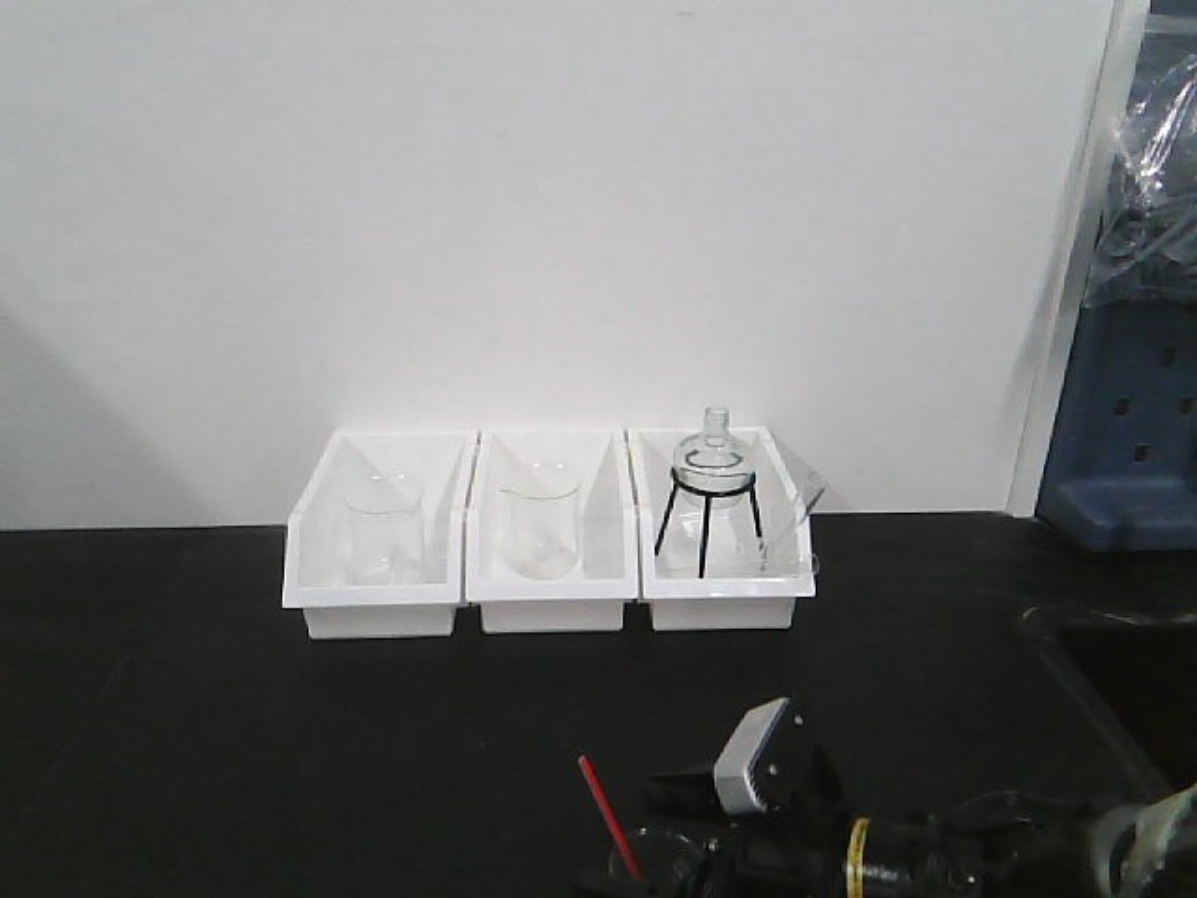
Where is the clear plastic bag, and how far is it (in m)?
(1147, 251), 0.853 m
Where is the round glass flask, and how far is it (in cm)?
(717, 459), 89.3 cm
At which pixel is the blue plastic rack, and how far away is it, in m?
(1119, 476), 1.016 m
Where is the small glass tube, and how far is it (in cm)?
(801, 515), 83.7 cm
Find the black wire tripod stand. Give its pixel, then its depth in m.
(706, 513), 1.020 m
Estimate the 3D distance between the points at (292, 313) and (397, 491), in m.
0.21
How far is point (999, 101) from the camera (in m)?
0.88
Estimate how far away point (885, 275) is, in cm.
94.7
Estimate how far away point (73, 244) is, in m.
0.90
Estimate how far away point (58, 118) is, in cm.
85.2
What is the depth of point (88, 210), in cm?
89.1
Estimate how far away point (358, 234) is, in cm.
91.0
